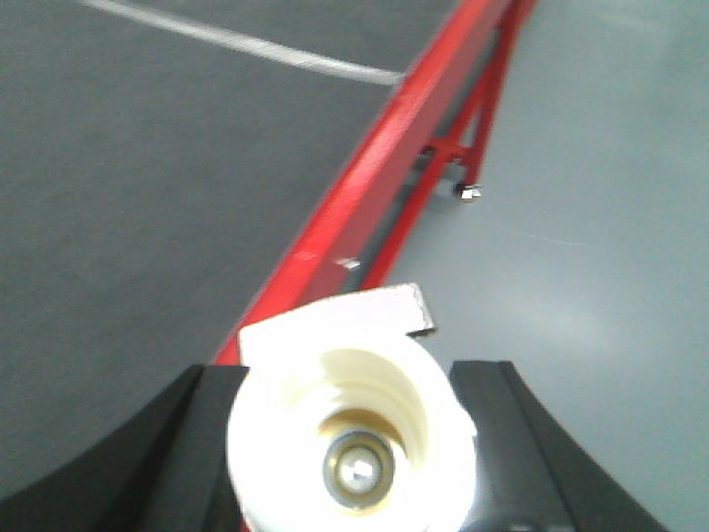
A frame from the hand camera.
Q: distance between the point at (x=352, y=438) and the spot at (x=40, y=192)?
Approximately 581 millimeters
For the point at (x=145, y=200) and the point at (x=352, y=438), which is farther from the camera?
The point at (x=145, y=200)
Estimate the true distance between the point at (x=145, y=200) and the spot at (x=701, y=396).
Approximately 1409 millimeters
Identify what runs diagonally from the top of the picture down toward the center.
It is a red beam along the edge of a dark surface.
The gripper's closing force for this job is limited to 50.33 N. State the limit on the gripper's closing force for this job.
The closing force is limited to 50.33 N.
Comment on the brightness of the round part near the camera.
Very bright, partly overexposed.
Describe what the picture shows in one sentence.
A white, round, hollow part with metal in its center sits between two black gripper fingers, in front of a dark surface with a red frame and a smooth grey floor.
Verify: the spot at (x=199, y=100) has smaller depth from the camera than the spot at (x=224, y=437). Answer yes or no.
No
